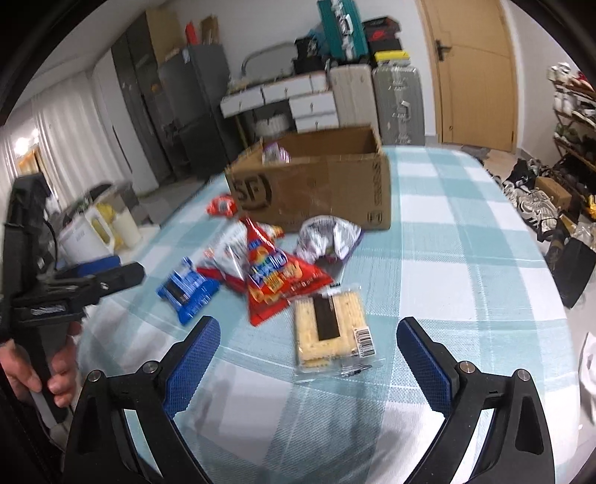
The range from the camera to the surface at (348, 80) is 53 in.
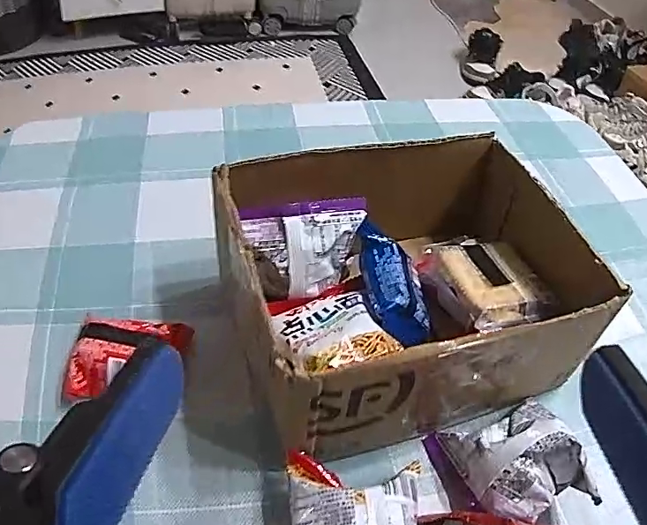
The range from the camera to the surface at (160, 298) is 17 in.
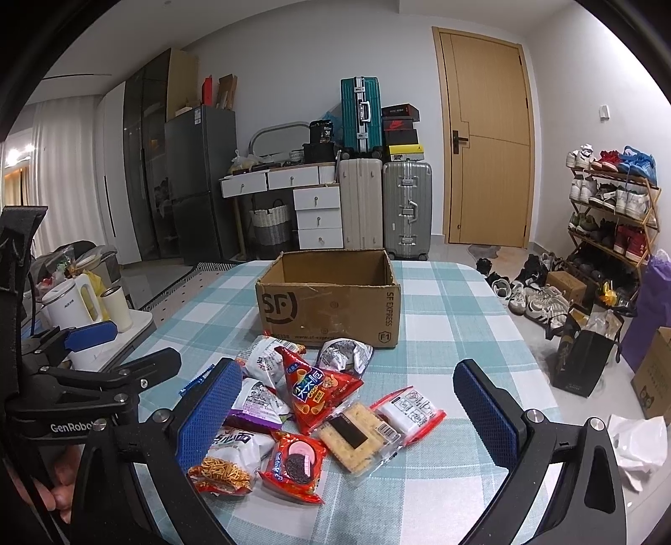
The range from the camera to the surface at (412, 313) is 19 in.
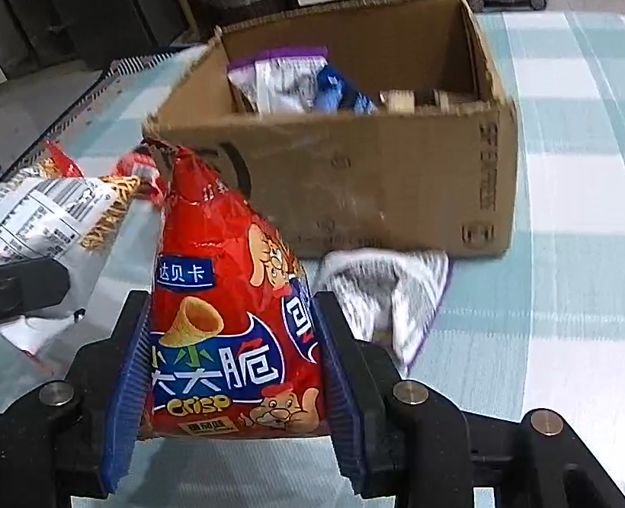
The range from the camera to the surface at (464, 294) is 10 in.
